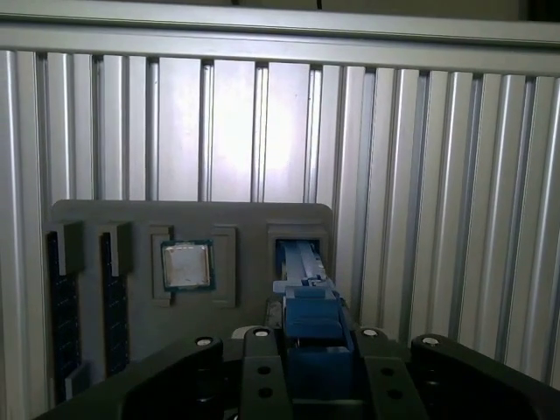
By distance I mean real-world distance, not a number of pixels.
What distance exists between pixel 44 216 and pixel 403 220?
0.890ft

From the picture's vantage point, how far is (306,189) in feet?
0.850

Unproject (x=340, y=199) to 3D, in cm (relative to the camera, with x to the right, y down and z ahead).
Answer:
(4.5, -1.1, 25.9)

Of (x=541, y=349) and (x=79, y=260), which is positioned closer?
(x=79, y=260)

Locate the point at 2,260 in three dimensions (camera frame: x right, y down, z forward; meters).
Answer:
(-0.212, 0.035, 0.260)

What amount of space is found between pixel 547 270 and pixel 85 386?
36.5 centimetres

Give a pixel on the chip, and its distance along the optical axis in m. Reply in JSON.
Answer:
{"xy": [185, 265], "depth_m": 0.245}

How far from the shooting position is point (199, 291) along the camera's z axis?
256 millimetres

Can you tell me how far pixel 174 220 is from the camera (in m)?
0.250

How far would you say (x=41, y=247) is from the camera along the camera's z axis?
0.259m

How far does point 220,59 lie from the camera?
0.815 feet

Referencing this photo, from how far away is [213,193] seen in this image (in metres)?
0.257

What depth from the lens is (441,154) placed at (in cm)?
25.8

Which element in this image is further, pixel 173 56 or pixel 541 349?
pixel 541 349

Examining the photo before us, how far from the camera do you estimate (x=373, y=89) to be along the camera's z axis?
254 millimetres

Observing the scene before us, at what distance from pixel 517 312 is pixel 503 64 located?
19.2 centimetres

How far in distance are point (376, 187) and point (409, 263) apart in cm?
6.5

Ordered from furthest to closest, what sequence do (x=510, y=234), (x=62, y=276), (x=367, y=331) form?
(x=510, y=234) > (x=62, y=276) > (x=367, y=331)
